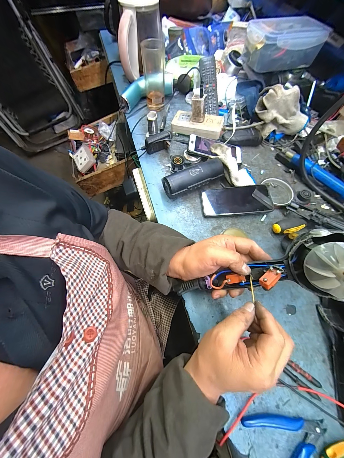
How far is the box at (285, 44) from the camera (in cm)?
49.8
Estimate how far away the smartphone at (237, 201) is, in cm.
40.4
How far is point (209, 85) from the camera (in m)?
0.515
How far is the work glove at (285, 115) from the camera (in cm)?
47.0
